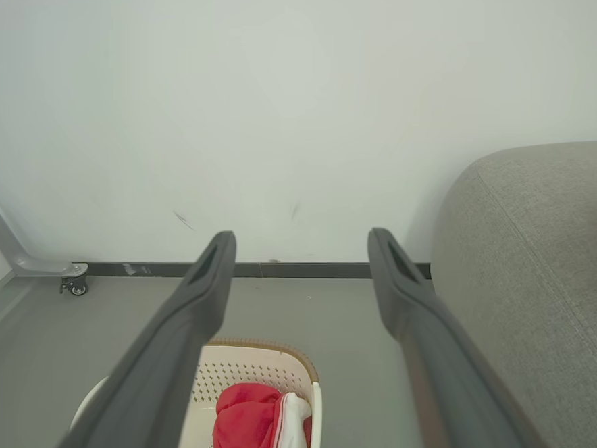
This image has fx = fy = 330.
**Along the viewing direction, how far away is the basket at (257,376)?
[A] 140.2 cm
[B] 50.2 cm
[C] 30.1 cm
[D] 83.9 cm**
B

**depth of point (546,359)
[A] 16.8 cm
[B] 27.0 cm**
B

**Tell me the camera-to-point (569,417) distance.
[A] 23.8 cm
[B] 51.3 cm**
A

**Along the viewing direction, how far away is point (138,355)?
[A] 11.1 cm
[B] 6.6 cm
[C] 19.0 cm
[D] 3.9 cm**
B

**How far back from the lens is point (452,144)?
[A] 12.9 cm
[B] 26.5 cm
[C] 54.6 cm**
C

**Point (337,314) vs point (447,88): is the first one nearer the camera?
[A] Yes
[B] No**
B

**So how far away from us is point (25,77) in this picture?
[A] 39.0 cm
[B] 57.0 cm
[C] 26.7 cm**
B

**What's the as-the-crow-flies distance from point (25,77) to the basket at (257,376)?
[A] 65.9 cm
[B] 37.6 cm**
A

